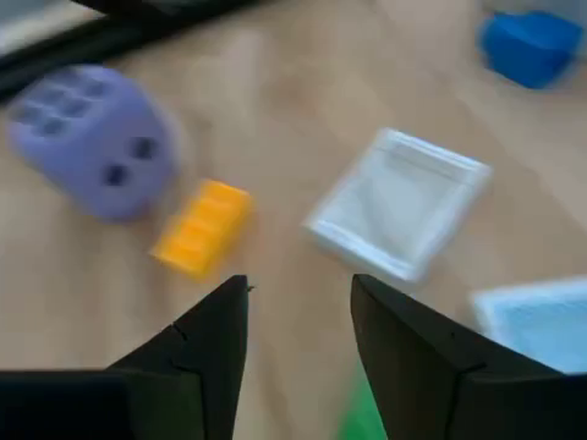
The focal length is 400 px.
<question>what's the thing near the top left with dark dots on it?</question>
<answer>a large foam-looking die</answer>
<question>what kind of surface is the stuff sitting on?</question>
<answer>It's all on a light brown surface that looks like wood.</answer>
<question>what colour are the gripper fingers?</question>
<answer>The gripper fingers are black.</answer>
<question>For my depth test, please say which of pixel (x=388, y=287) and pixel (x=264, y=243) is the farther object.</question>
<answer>pixel (x=264, y=243)</answer>
